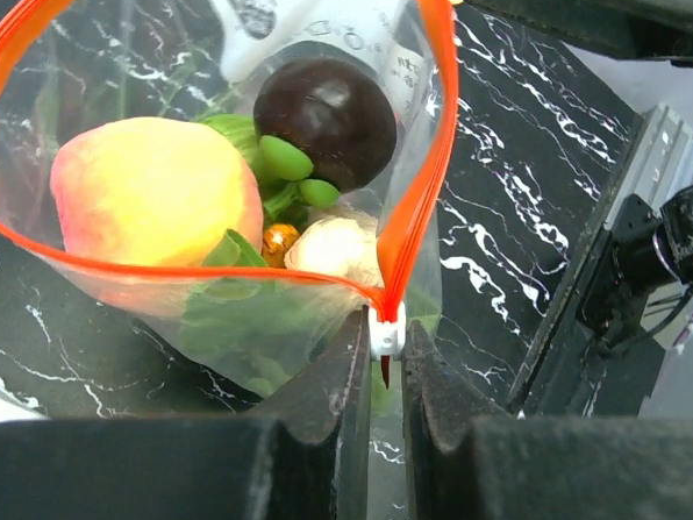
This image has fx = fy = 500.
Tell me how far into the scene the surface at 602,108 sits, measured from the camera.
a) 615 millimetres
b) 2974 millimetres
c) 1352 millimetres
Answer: a)
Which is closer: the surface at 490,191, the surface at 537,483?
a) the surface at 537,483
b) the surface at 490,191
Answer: a)
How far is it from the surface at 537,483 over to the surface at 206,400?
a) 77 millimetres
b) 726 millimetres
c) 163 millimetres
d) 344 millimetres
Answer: d)
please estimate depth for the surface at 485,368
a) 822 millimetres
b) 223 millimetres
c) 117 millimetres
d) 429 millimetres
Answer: d)
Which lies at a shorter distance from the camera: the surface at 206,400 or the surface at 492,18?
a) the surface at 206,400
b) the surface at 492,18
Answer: a)
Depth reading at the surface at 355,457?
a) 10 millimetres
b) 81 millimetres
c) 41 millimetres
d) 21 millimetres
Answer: b)
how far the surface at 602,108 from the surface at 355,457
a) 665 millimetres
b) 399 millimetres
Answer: a)
